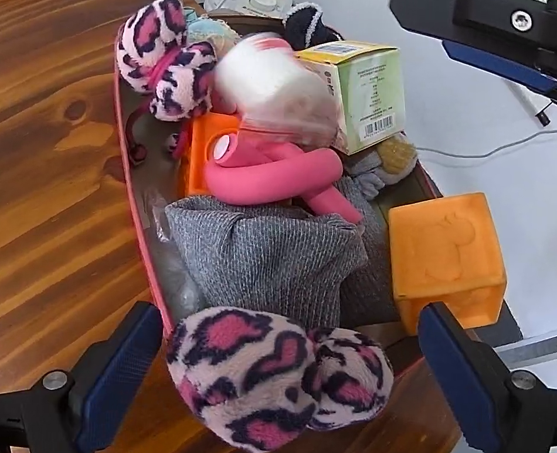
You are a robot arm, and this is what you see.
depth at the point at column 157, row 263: 155 millimetres
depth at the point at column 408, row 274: 159 millimetres
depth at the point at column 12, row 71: 208 millimetres
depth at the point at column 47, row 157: 198 millimetres
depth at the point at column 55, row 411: 62 millimetres
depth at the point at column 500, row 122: 857 millimetres
